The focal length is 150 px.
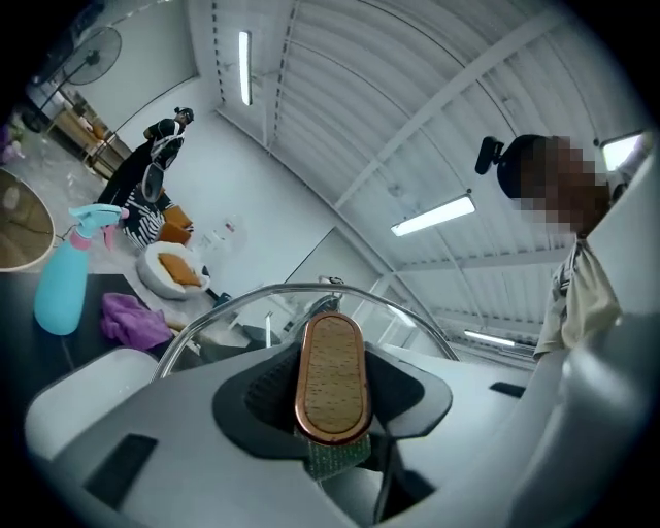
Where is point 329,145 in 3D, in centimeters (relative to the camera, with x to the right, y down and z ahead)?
(-0.2, -184.7, 203.1)

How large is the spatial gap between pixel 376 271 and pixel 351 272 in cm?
65.0

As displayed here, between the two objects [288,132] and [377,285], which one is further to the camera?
[377,285]

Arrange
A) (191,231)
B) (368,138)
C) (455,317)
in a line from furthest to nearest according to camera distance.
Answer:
(455,317) > (191,231) > (368,138)

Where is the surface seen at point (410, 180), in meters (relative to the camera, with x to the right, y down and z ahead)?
(1.026, -1.085, 1.694)

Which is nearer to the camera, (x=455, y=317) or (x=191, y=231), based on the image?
(x=191, y=231)

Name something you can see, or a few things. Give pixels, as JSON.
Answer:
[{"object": "handle", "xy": [332, 372]}]

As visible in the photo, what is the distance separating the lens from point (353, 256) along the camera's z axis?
329.4 cm

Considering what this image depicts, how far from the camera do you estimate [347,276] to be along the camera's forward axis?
3.21 metres

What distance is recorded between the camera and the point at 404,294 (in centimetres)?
355.0

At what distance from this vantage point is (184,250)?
171.3cm

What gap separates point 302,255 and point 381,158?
6.712 ft

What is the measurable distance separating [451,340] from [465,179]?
4.78m

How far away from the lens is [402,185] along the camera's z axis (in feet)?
5.99

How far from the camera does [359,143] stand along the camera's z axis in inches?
67.84

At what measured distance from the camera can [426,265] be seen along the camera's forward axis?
264.0 cm

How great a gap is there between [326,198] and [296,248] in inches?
44.53

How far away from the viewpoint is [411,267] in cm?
296.0
